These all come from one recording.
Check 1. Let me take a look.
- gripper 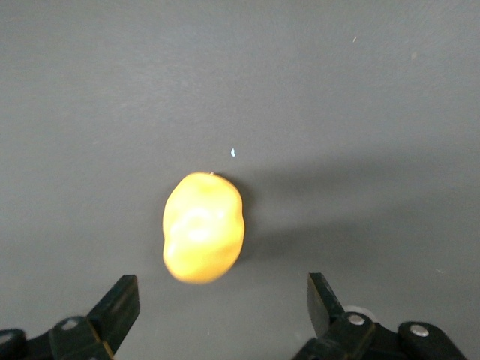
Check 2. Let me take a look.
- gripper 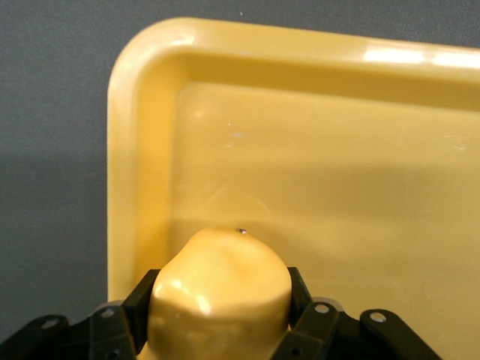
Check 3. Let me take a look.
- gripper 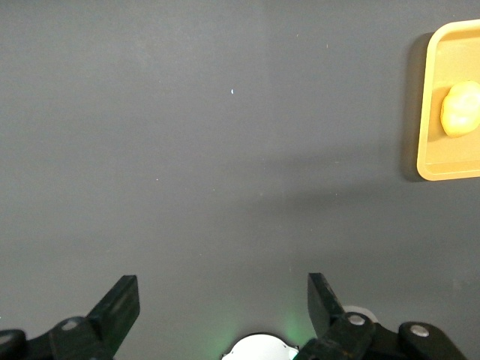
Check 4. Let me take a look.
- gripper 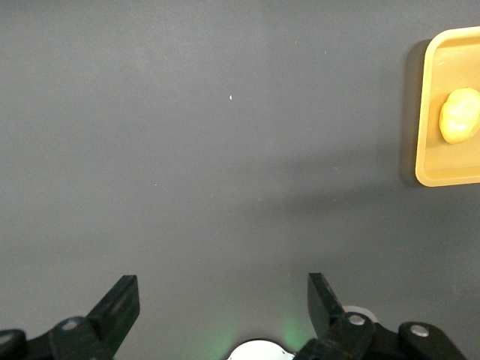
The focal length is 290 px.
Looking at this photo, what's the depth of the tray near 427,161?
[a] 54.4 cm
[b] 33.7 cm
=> a
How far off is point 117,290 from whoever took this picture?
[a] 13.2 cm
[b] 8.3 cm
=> a
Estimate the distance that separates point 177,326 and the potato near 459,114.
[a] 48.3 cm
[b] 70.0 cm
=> b
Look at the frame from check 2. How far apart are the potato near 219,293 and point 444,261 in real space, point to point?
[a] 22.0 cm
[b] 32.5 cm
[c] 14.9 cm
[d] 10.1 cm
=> c
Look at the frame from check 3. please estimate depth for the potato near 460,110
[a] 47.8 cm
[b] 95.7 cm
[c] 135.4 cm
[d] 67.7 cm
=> a
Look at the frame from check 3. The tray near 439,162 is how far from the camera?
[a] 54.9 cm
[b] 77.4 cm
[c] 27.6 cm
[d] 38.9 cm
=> a
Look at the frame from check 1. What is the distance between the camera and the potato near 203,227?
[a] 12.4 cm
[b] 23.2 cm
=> b
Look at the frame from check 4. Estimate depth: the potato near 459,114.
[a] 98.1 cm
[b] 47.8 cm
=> b
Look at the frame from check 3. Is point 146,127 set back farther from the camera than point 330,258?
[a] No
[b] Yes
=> a
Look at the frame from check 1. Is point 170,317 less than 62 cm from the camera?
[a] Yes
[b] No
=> a
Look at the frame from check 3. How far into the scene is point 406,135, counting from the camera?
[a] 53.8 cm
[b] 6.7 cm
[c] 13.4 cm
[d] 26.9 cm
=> a
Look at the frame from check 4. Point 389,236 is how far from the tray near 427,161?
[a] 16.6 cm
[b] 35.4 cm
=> a
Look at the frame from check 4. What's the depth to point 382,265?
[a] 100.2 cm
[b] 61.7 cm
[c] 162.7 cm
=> b
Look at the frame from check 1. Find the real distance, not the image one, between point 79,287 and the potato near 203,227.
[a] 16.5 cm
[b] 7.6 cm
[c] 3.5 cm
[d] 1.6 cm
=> a
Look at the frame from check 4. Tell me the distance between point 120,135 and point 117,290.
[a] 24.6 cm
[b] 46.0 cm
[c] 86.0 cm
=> b
